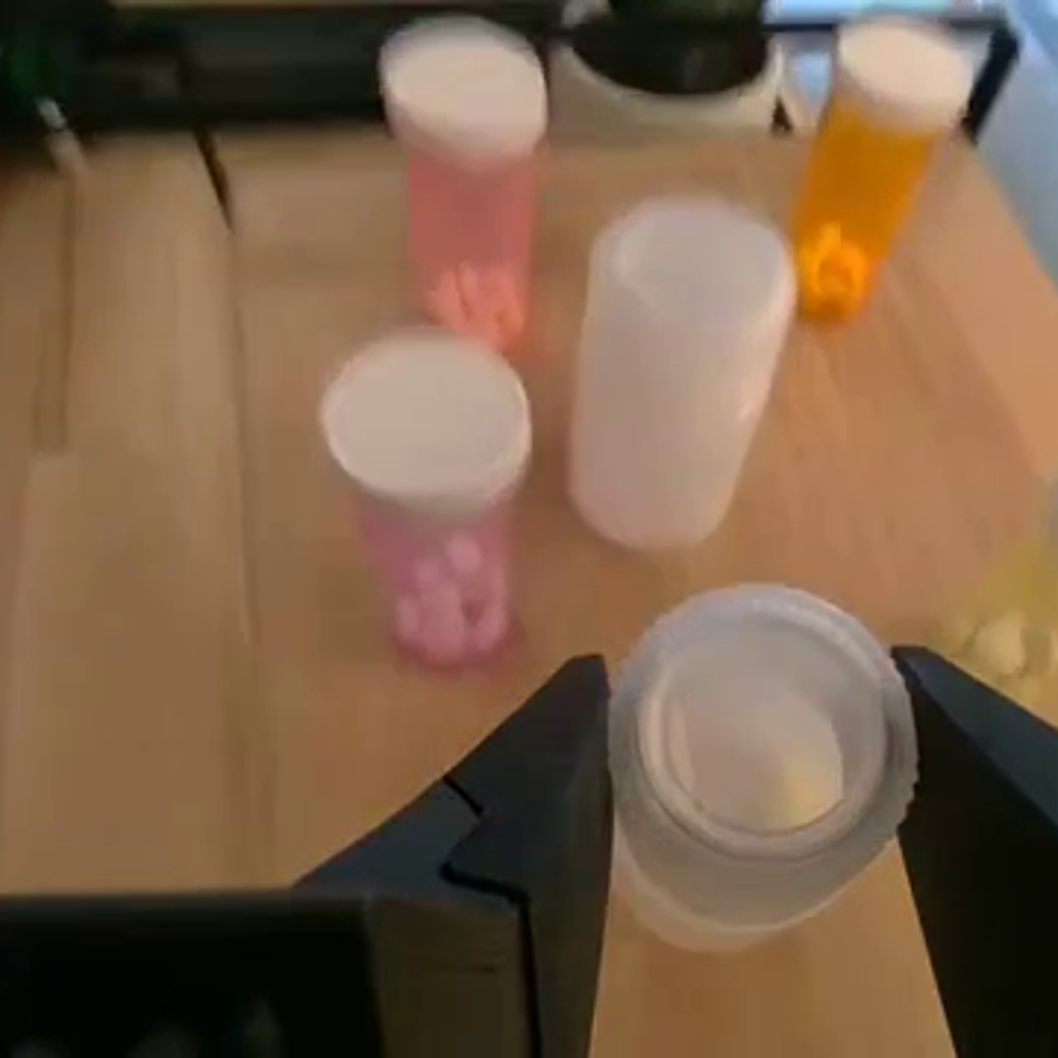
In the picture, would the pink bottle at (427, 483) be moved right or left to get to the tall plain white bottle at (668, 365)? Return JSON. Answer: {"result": "right"}
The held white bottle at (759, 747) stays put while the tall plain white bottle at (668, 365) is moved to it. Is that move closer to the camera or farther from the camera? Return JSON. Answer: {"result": "closer"}
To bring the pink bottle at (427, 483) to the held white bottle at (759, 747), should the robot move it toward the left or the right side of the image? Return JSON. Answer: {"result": "right"}
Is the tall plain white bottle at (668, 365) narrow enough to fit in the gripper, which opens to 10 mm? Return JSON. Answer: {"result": false}
